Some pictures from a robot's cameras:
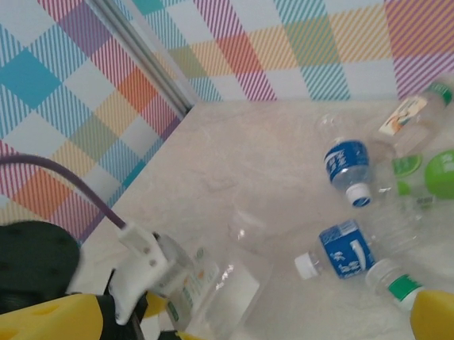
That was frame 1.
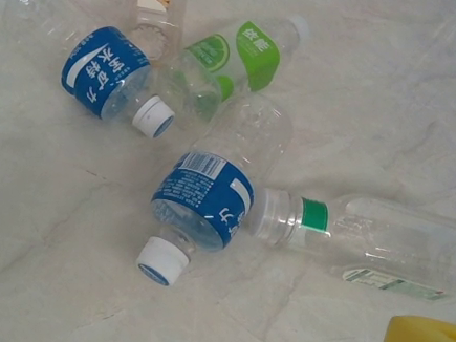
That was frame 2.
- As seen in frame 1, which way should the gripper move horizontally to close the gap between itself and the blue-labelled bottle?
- Right.
